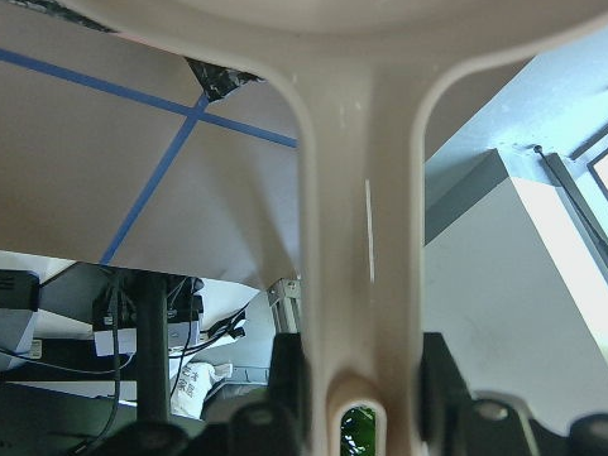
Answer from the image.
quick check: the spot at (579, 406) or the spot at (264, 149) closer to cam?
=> The spot at (264, 149).
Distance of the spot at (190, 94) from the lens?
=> 46.7 centimeters.
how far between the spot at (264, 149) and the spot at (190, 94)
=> 9.4 centimeters.
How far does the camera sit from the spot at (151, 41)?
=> 13.8 centimeters.
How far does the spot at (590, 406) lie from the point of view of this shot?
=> 157.2 centimeters.
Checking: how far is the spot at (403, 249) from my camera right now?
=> 14.1 centimeters.
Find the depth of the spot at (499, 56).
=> 14.2 centimeters.
